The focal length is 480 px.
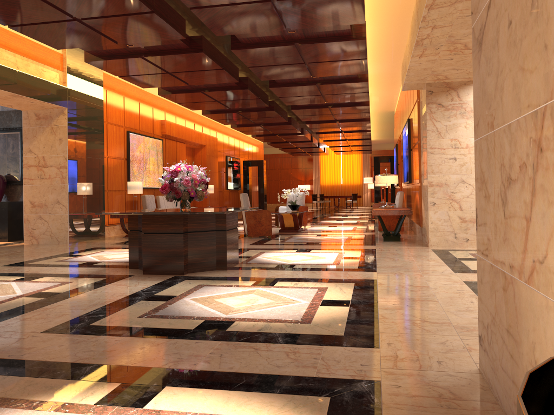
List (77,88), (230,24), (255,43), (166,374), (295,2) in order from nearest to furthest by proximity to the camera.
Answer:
(166,374) → (295,2) → (230,24) → (255,43) → (77,88)

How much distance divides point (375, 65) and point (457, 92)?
464 centimetres

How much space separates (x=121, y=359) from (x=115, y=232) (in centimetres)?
930

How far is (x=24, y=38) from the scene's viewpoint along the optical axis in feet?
28.2

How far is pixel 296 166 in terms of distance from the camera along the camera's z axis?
3334 cm

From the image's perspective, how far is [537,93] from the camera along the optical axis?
1.54 m

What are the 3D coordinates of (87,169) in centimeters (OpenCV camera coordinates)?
(-407, -41, 1029)

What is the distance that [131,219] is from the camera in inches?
242

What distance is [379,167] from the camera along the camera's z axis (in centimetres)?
2088

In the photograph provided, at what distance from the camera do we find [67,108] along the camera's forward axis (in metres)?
9.67

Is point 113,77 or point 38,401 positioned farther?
point 113,77

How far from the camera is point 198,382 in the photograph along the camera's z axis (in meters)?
2.38

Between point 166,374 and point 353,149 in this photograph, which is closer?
point 166,374

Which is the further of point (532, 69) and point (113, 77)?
point (113, 77)

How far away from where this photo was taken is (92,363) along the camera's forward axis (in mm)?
2686

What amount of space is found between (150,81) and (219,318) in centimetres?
728

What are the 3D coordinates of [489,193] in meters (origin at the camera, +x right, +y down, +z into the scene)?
(0.98, 0.02, 2.21)

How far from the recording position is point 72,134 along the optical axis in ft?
32.2

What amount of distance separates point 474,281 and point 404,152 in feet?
24.6

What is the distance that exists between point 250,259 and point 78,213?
4.85 m

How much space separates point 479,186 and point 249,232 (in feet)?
25.8

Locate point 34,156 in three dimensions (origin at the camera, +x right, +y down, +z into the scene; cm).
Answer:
(-495, -64, 980)

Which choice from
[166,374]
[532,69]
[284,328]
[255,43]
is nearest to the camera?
[532,69]
